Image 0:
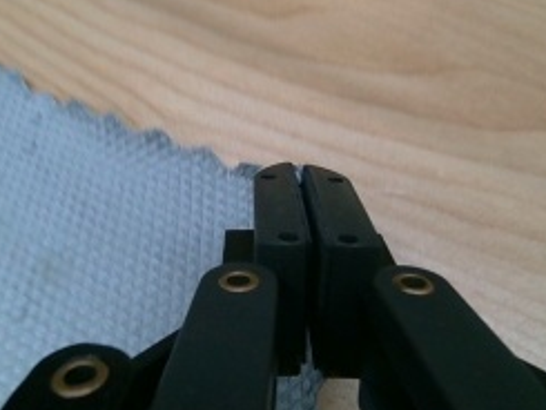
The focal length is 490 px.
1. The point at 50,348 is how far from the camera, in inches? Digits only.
4
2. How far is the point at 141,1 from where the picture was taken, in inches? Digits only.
7
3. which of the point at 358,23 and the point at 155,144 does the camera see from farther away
point at 358,23
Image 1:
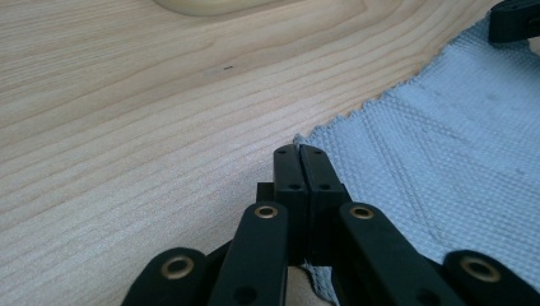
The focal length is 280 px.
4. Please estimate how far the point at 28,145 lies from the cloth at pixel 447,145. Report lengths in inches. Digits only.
7
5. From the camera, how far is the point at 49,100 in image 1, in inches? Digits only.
5
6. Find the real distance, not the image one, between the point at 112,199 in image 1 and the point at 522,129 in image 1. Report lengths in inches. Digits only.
9
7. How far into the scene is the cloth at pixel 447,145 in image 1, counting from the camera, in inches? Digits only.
5
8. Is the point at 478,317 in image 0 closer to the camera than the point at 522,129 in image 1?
Yes
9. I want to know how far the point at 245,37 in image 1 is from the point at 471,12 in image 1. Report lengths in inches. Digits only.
8
